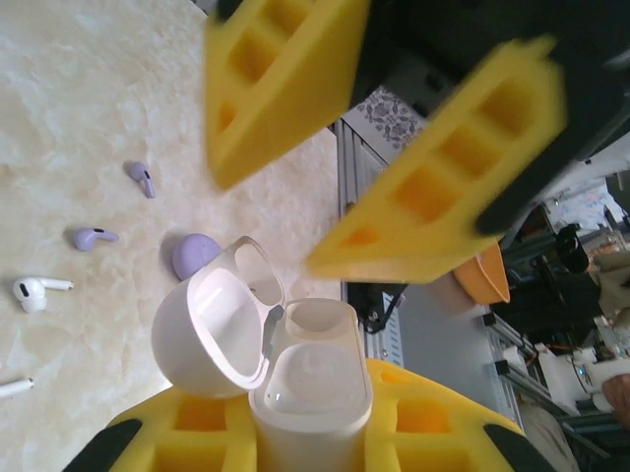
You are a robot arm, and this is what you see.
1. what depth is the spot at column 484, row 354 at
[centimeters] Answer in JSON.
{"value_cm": 79.9}
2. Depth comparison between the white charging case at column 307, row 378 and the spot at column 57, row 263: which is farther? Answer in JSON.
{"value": "spot at column 57, row 263"}
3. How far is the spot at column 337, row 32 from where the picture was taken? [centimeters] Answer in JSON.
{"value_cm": 9.0}
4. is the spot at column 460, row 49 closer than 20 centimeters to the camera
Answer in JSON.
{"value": true}
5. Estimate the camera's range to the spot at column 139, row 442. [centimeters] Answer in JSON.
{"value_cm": 5.8}
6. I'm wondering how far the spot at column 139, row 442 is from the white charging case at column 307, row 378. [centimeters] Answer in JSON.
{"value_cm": 2.9}
